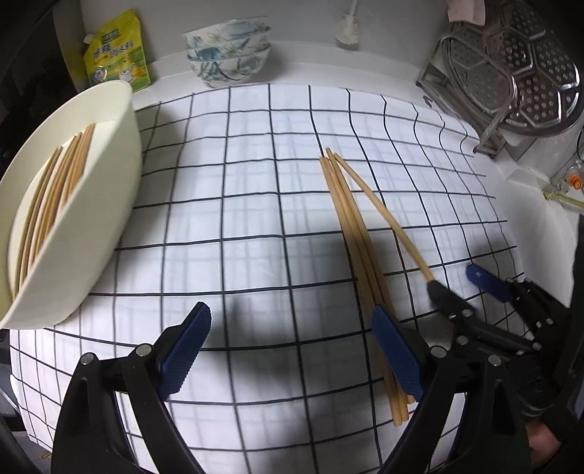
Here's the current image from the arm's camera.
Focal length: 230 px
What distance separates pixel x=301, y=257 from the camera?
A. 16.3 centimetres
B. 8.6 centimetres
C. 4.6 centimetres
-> A.
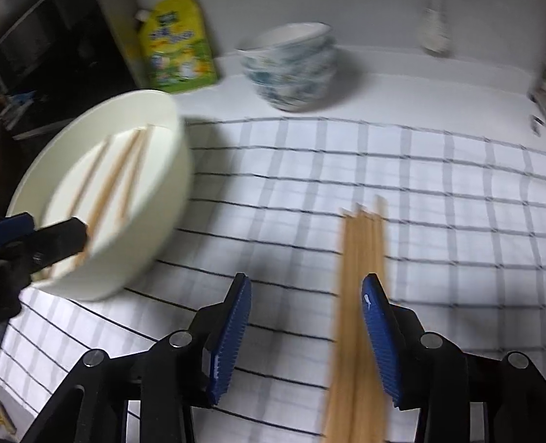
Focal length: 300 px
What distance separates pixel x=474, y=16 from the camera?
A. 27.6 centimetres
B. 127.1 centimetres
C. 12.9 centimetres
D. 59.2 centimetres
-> A.
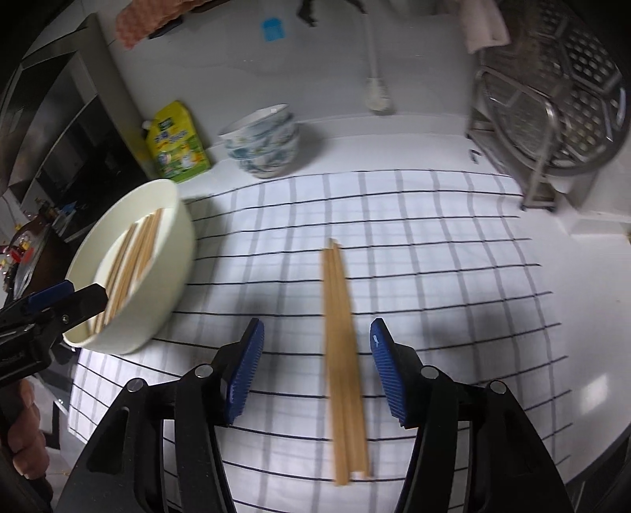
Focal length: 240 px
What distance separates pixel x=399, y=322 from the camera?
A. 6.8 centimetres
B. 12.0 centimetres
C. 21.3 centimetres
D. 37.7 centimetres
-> C.
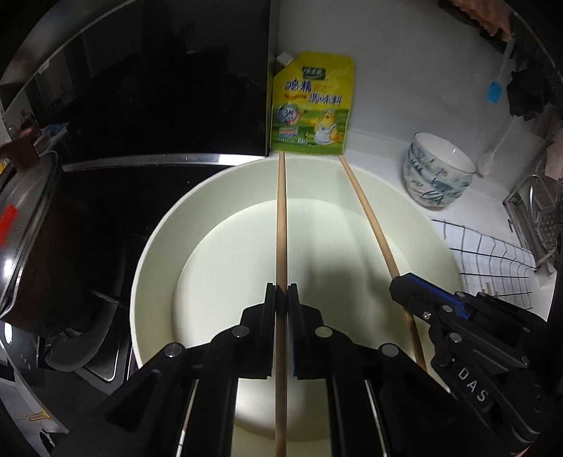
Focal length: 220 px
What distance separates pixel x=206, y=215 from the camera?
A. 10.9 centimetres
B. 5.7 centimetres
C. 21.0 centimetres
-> C.
